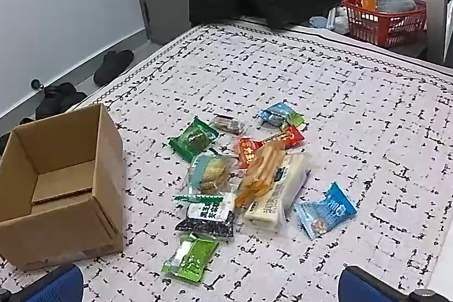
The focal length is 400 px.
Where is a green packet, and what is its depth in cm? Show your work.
Pixel: (190, 257)
Endpoints: (175, 252), (207, 265)
Size in pixels = √((207 − 175)² + (265 − 252)²) = 35 px
True size ≈ 3.7 cm
Distance from the camera = focal length × true size / size in pixels = 400 × 3.7 / 35 = 42.3 cm
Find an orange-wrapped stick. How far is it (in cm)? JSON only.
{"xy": [259, 166], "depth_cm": 47.2}
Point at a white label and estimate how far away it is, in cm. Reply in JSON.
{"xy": [208, 217], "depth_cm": 45.8}
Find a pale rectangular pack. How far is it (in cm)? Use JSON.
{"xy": [276, 196], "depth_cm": 45.0}
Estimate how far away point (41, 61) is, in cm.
154.6
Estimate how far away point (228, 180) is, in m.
0.489
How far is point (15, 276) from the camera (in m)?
0.466
